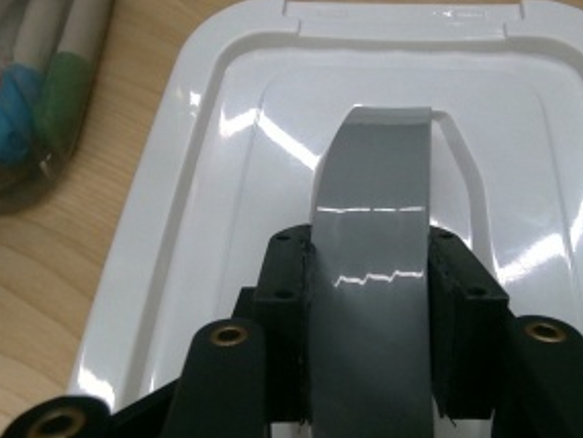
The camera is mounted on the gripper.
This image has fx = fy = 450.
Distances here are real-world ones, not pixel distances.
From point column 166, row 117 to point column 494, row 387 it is 176 millimetres.
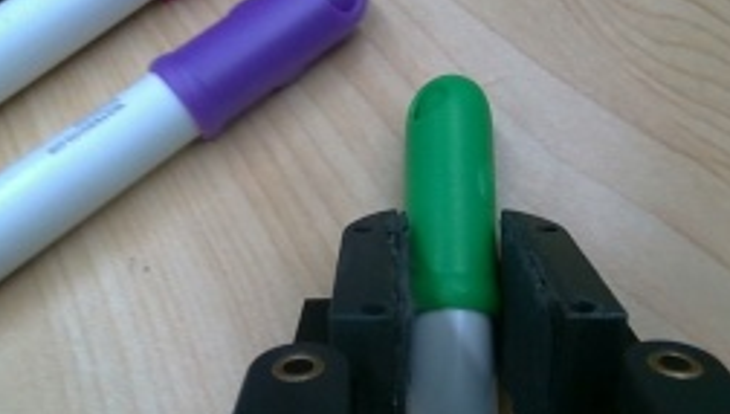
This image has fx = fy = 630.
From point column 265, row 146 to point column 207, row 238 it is 22 millimetres.
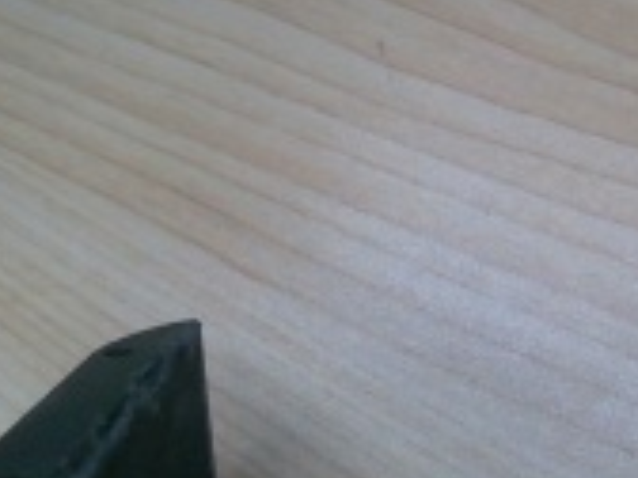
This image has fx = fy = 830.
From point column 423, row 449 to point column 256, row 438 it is 22 millimetres.
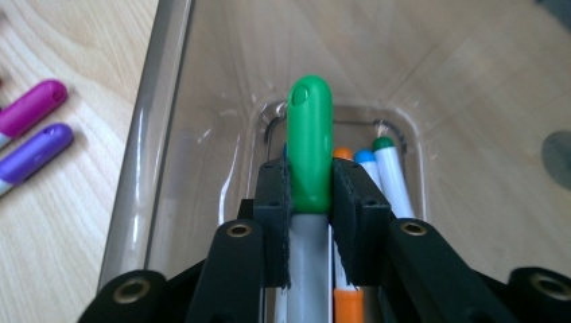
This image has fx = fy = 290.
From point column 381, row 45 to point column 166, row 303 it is 241 millimetres.
